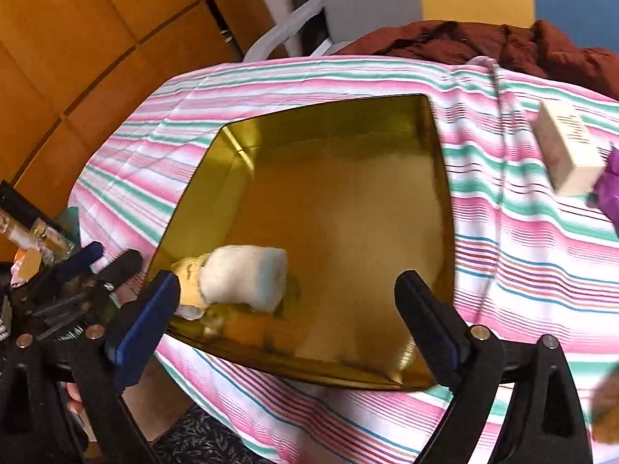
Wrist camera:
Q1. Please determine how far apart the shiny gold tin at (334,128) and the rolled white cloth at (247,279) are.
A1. From the shiny gold tin at (334,128) to the rolled white cloth at (247,279) it is 8.4 in.

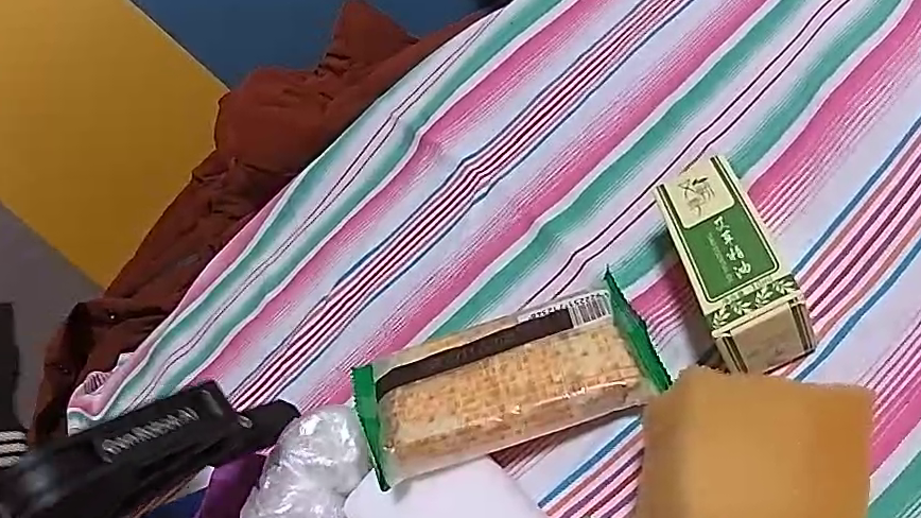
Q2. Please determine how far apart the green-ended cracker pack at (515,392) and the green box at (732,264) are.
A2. From the green-ended cracker pack at (515,392) to the green box at (732,264) it is 3.2 in.

